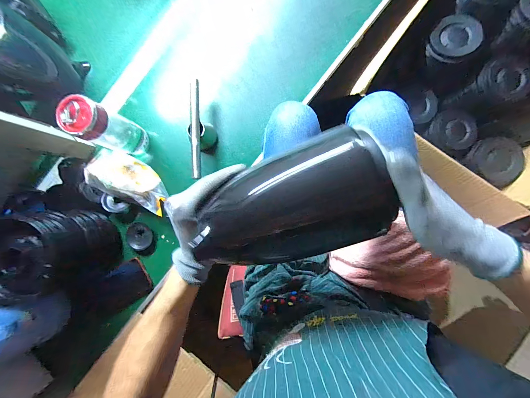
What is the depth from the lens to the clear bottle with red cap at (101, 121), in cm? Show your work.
Opposite edges: (56, 107), (148, 144)
Real size across the line of sight ≈ 19.6 cm
Apparent size = √((148 − 56)² + (144 − 107)²) = 99 px
Focal length ≈ 250 px
Depth = focal length × real size ÷ apparent size = 250 × 19.6 ÷ 99 = 49.5 cm
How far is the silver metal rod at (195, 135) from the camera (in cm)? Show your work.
Opposite edges: (194, 80), (195, 179)
Real size across the line of sight ≈ 19.9 cm
Apparent size = √((195 − 194)² + (179 − 80)²) = 99 px
Depth = focal length × real size ÷ apparent size = 250 × 19.9 ÷ 99 = 50.3 cm
